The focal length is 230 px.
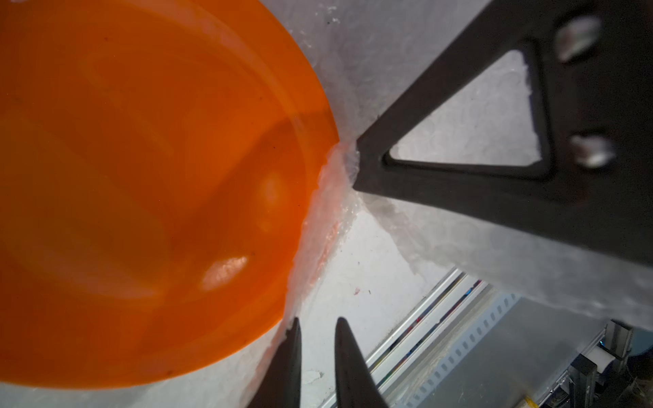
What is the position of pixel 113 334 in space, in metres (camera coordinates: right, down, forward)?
(-0.100, 0.060, 0.108)

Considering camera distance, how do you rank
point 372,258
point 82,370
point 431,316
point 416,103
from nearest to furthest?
point 416,103 → point 82,370 → point 372,258 → point 431,316

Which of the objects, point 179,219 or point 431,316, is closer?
point 179,219

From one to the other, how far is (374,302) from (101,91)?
0.625 ft

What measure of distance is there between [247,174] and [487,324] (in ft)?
1.004

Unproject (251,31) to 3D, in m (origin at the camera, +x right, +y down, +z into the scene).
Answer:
(-0.026, -0.057, 0.082)

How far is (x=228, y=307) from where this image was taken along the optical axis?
12.7cm

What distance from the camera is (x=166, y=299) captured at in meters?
0.117

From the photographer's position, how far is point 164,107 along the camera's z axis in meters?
0.093

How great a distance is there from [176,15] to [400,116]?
0.086 meters

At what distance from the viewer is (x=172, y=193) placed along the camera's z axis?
0.344ft

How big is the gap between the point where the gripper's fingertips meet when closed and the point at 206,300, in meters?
0.069

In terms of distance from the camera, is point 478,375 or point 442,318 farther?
point 478,375

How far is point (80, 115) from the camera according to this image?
0.277ft

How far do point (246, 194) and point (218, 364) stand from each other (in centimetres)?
10.5

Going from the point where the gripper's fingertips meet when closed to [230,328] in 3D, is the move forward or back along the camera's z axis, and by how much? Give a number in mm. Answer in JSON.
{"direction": "forward", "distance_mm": 31}

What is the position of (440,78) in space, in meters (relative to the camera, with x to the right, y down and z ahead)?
(0.036, -0.035, 0.070)

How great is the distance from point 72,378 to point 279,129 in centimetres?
13.7

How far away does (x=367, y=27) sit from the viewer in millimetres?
111

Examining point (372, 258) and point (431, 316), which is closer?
point (372, 258)

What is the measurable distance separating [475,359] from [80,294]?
37.2cm

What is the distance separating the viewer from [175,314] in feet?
0.391

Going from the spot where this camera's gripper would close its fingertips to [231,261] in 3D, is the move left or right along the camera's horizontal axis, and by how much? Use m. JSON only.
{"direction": "left", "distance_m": 0.050}

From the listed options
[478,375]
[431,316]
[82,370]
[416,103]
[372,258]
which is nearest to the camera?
[416,103]

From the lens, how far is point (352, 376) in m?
0.064

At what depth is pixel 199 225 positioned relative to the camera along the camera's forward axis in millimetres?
114

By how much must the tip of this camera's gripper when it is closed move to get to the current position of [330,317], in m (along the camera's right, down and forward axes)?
(0.005, 0.029, 0.071)
